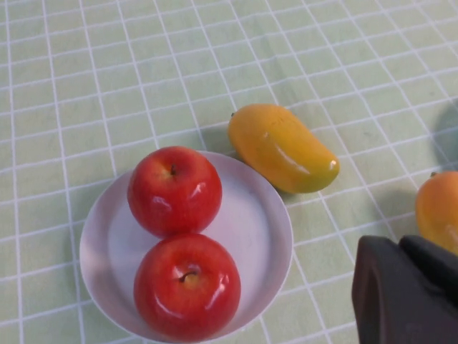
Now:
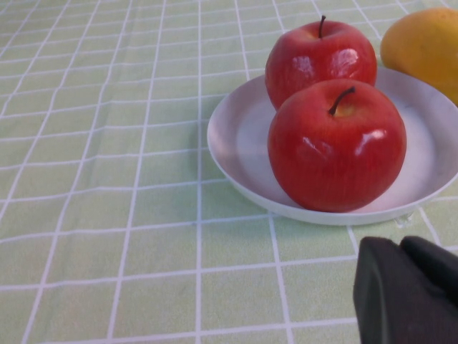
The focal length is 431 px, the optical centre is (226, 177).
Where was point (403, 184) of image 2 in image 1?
[247, 285]
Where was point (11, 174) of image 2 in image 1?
out of view
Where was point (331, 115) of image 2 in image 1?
[181, 283]
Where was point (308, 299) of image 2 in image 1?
out of view
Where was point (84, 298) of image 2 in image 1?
out of view
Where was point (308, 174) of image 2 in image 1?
[168, 329]
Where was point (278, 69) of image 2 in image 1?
[136, 205]
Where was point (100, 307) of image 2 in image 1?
out of view
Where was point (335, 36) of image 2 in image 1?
[180, 180]
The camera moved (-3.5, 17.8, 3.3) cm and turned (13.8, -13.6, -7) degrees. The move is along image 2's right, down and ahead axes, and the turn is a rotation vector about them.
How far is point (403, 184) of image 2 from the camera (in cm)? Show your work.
Same point in image 1: (247, 285)
Lens distortion: small
With the camera's turn undone = (247, 285) rotated by (-13.8, 13.6, 7) degrees = (338, 421)
Shift in y = 421 - 184 = 237 px
Pixels from centre = 421 - 177 = 244 px
Depth = (focal length × move down - pixels from centre × move ahead) / shift = (431 × 17.8 - 244 × 3.3) / 237 = (7671.8 - 805.2) / 237 = 6866.6 / 237 = 29.0 cm
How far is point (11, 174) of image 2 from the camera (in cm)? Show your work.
Same point in image 1: out of view, so can't triangulate
Estimated depth ≈ 34.6 cm
